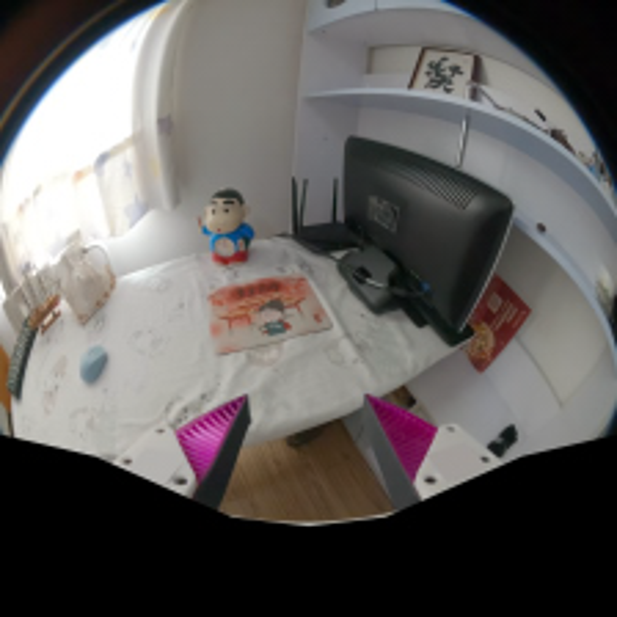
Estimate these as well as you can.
In the real world, how wide is the magazine at (271, 309) (inches)? Digits only. 10.1
How far is the black monitor at (420, 216) from me, looking through this camera (inches)? Digits only. 16.2
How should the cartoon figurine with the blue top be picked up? It should be grasped gently around its body and kept upright so that it does not tip over or fall.
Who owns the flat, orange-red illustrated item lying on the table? The owner of that item cannot be determined from the photo.
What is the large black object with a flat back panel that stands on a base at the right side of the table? It is a monitor, seen from behind.
